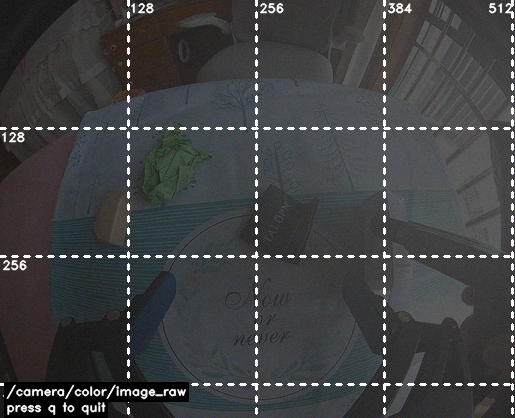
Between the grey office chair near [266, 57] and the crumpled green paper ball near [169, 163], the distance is 689 millimetres.
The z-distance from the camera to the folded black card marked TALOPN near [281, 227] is 177 millimetres.
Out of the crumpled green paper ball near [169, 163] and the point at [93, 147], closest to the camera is the crumpled green paper ball near [169, 163].
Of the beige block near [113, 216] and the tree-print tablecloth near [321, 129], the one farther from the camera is the tree-print tablecloth.
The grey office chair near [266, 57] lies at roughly 562 millimetres from the camera.
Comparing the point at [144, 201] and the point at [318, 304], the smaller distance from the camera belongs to the point at [318, 304].
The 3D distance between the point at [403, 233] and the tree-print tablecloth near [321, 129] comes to 163 millimetres.
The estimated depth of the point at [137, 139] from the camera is 221 millimetres.
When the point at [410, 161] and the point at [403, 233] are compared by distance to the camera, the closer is the point at [403, 233].
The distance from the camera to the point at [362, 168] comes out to 205 millimetres.
